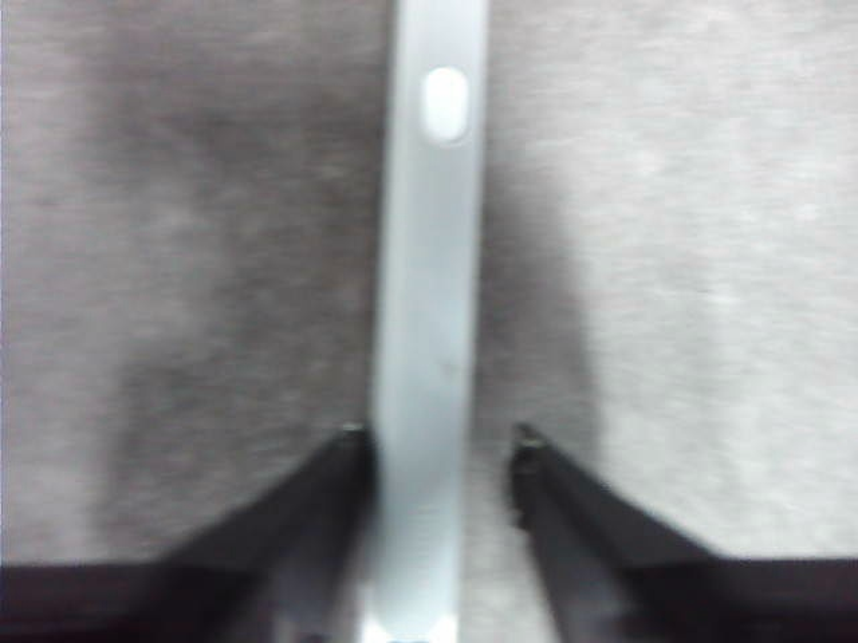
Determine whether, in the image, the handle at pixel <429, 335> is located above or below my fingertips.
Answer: above
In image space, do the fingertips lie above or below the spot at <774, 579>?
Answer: above
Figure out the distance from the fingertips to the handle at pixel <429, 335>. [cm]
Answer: 2.9
